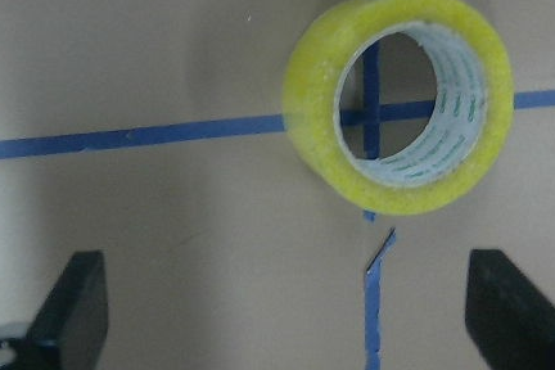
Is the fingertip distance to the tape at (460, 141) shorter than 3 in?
no
